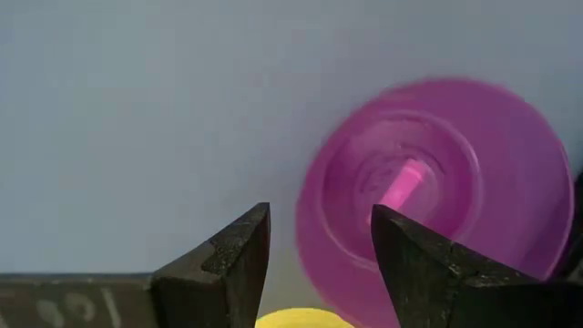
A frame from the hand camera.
The estimated depth of the purple bowl located at 428,197 from the camera is 0.150m.
Measured point to point, the purple bowl located at 428,197 and the spot at 90,36 are 0.184m apart.
In camera coordinates, the spot at 90,36 has a depth of 0.140m.
The estimated depth of the spot at 17,206 from the camera is 0.153m.
From where the picture was taken, the spot at 286,46 is about 0.141m away.
Judging by eye, the spot at 386,159 is 0.149m from the camera.
From where the picture was taken, the spot at 32,182 is about 0.151m away.
The camera is separated from the spot at 116,33 by 0.140m.
